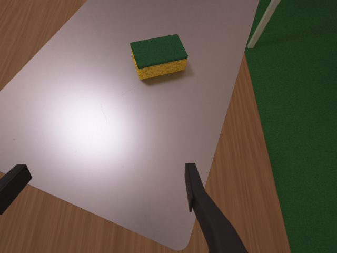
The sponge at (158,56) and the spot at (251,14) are 28.3 cm apart.
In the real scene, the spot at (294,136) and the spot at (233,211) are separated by 131.4 cm, point to point.
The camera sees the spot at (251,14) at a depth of 44.6 cm.
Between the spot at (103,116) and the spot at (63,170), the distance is 10.0 cm.
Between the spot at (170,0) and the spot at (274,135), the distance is 118.3 cm.
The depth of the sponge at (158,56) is 32.8 cm.
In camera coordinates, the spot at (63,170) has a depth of 27.3 cm.
